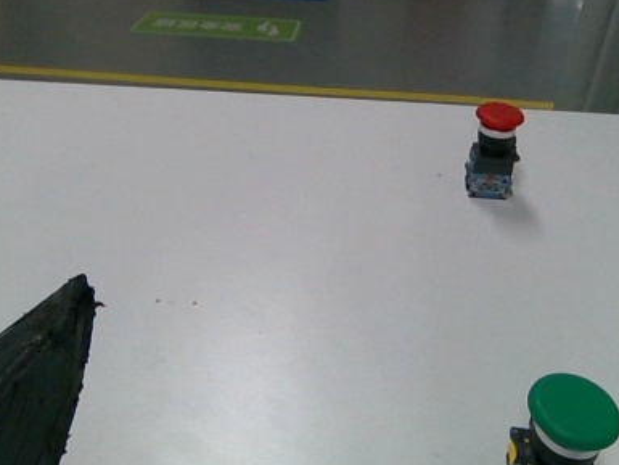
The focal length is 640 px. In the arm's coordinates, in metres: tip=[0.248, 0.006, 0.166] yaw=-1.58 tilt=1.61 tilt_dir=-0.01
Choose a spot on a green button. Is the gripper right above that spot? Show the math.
Green button: at (566, 451)
Spot straight below the gripper: below the picture
Gap right in the picture ≈ 0.099 m
Gap up in the picture ≈ 0.096 m
Picture right, in the arm's axes = (cos(yaw), sin(yaw)) = (cos(-1.58), sin(-1.58)) = (-0.009, -1.000)
Picture up, in the arm's axes = (-sin(yaw), cos(yaw)) = (1.000, -0.009)
Move = gap right × picture right + gap up × picture up = 0.099 × (-0.009, -1.000) + 0.096 × (1.000, -0.009) = (0.095, -0.100) m
Target = tip + move = (0.248, 0.006) + (0.095, -0.100) = (0.343, -0.094) m
Distance to move = √(0.095² + (-0.100)²) = 0.138 m
Lined up (within 0.02 m)? 0.138 ≥ 0.02, so no
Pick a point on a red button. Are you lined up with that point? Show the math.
Red button: at (494, 148)
Spot straight below the gripper: below the picture
Gap right in the picture ≈ 0.142 m
Gap up in the picture ≈ 0.375 m
Picture right, in the arm's axes = (cos(yaw), sin(yaw)) = (cos(-1.58), sin(-1.58)) = (-0.009, -1.000)
Picture up, in the arm's axes = (-sin(yaw), cos(yaw)) = (1.000, -0.009)
Move = gap right × picture right + gap up × picture up = 0.142 × (-0.009, -1.000) + 0.375 × (1.000, -0.009) = (0.374, -0.145) m
Target = tip + move = (0.248, 0.006) + (0.374, -0.145) = (0.622, -0.139) m
Distance to move = √(0.374² + (-0.145)²) = 0.401 m
Lined up (within 0.02 m)? 0.401 ≥ 0.02, so no
